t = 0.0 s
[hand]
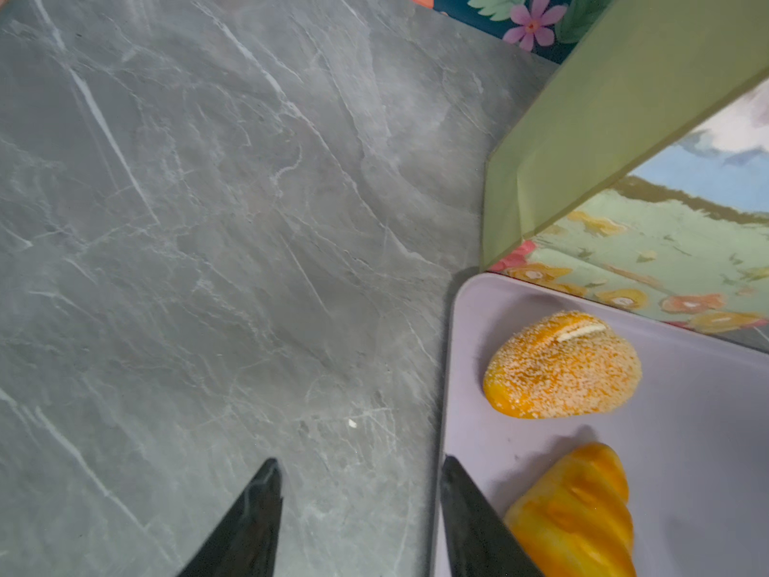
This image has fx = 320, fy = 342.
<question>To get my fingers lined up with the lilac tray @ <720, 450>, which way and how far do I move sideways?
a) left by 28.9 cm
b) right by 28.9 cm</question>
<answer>b)</answer>
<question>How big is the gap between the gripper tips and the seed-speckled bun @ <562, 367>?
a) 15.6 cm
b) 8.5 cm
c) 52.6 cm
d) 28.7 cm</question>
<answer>a)</answer>
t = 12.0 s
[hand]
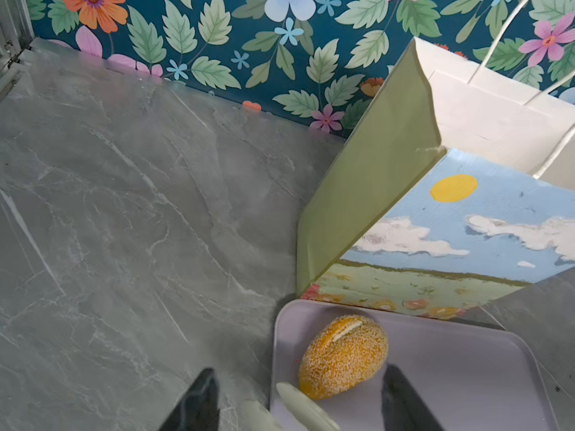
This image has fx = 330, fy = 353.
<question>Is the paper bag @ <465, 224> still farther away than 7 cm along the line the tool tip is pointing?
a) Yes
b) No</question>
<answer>a)</answer>
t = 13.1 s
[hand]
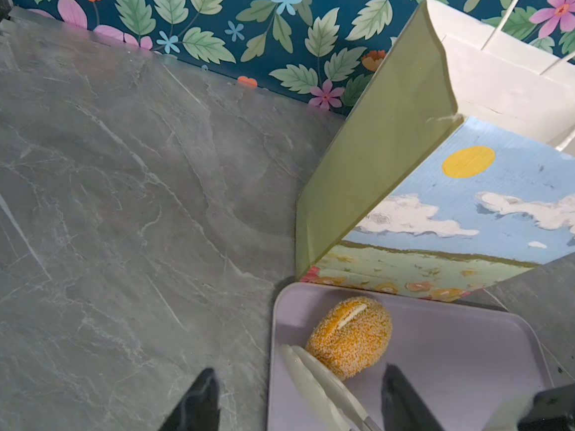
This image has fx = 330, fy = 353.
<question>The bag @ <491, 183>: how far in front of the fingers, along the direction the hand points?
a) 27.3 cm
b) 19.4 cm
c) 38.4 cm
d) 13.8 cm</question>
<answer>d)</answer>
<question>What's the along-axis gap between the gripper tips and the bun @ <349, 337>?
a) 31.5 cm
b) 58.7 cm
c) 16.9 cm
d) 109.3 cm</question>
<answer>c)</answer>
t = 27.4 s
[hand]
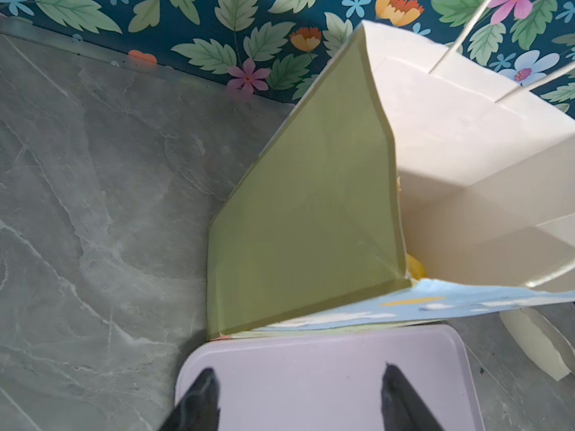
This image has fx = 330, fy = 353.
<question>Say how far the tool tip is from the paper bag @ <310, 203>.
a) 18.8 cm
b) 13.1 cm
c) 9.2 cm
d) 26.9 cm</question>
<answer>c)</answer>
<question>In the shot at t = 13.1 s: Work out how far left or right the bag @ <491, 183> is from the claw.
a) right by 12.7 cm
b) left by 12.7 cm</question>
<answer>a)</answer>
